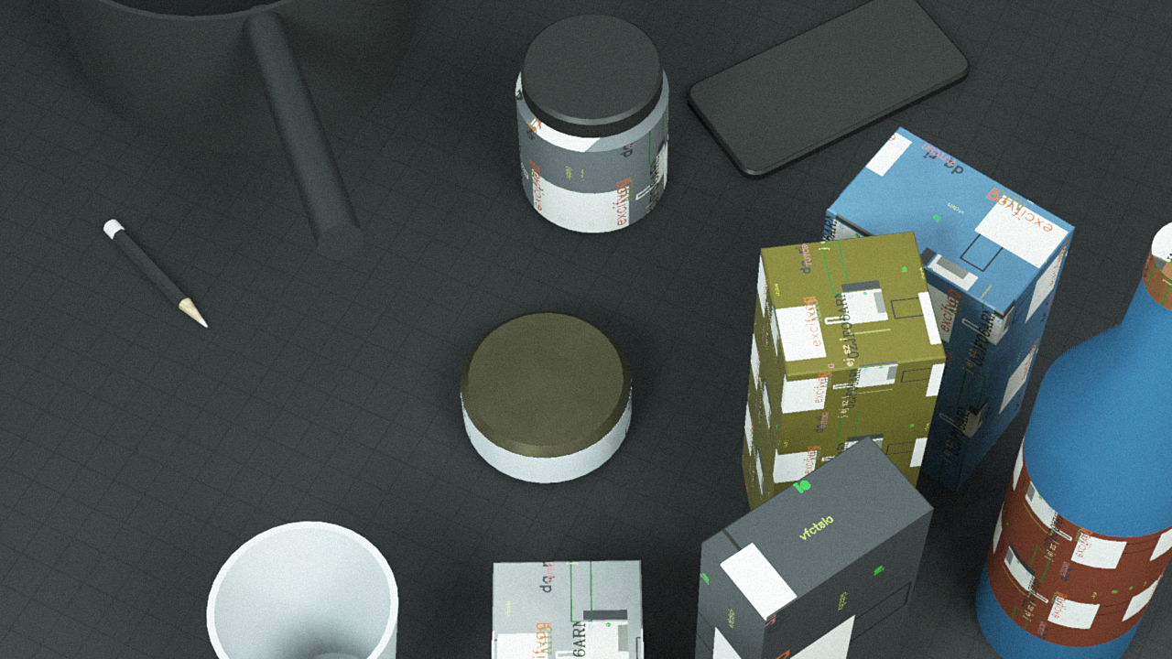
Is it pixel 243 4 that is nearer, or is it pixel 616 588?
pixel 616 588

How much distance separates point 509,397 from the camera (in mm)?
1059

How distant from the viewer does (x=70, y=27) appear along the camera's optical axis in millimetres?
1167

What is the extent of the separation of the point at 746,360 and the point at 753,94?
0.168 m

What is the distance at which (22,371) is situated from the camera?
1.114 meters

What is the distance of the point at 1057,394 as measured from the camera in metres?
0.864

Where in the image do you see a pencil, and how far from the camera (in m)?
[152,269], 1.136 m

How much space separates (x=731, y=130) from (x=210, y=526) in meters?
0.356

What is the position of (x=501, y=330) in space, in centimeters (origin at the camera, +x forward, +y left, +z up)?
(108.0, 4.3, -0.1)

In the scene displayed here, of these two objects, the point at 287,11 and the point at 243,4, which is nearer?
the point at 287,11

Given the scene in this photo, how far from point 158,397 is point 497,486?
0.601 ft

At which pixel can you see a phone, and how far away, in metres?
[826, 85], 1.194 metres

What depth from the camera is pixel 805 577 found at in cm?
83.5

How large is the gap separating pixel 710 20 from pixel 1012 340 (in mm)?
339

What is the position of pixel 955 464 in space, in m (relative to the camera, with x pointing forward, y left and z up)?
(1.045, -0.180, -0.066)

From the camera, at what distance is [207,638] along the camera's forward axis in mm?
1031

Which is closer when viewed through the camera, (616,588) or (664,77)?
(616,588)

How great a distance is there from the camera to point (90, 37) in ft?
3.744

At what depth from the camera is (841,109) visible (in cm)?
118.5
